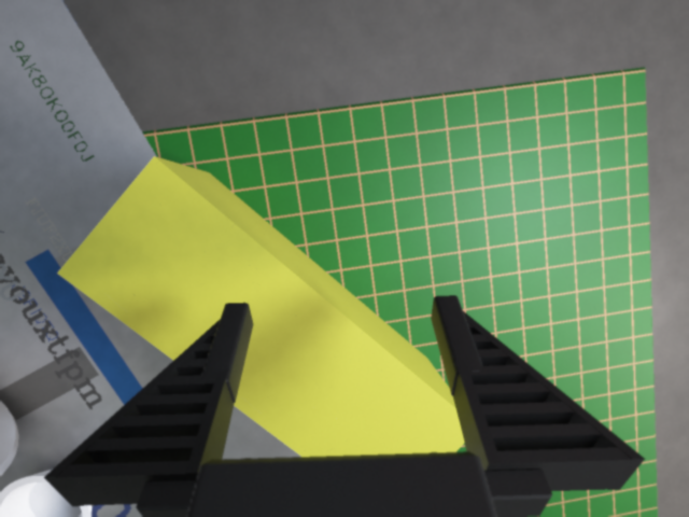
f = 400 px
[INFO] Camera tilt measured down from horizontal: 81°
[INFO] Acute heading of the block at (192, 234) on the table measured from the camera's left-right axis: 41°
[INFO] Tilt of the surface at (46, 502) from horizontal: 0°
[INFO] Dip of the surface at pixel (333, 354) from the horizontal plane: 0°
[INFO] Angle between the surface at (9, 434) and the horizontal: 90°
